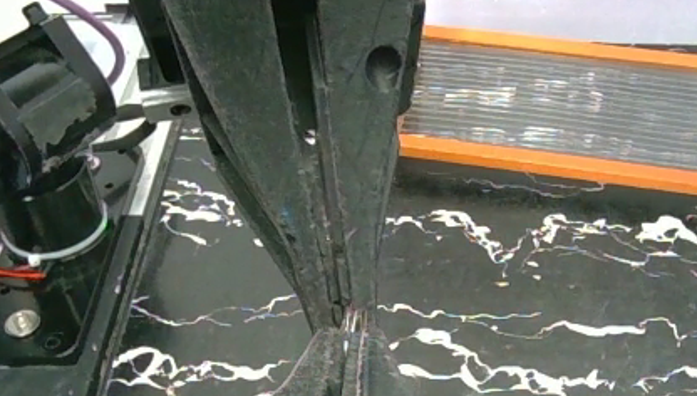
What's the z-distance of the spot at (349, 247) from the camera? 0.167 meters
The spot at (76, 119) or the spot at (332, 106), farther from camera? the spot at (76, 119)
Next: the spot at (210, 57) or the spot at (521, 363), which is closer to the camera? the spot at (210, 57)
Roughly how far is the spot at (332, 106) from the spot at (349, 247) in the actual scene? 0.032 meters
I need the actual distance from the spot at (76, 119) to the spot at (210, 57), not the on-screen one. 0.284 meters
